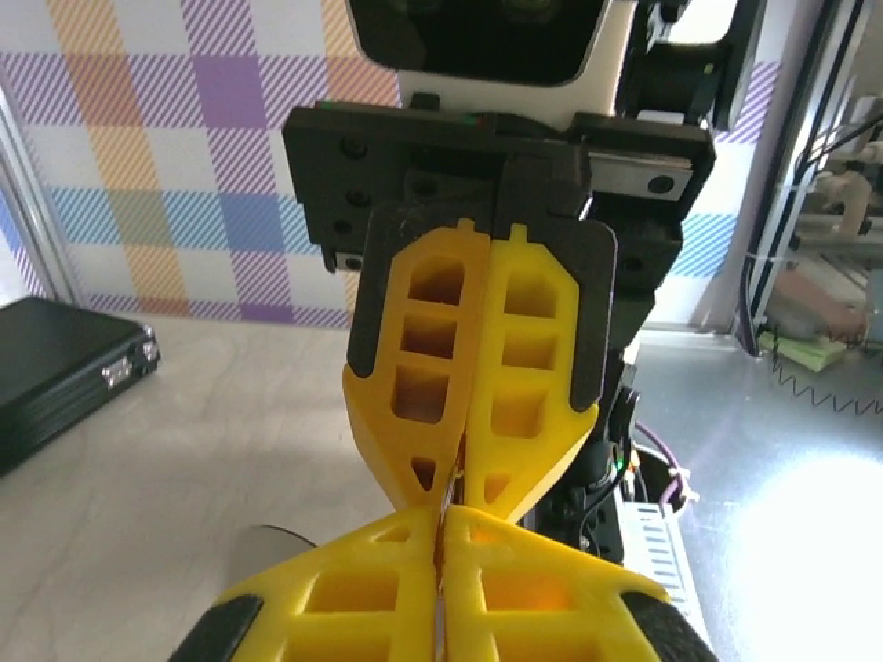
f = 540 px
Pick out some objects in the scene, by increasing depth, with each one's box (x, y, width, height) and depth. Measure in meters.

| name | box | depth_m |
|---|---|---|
| black case | [0, 298, 160, 176] | 0.564 |
| green sponge | [759, 332, 90, 40] | 0.663 |

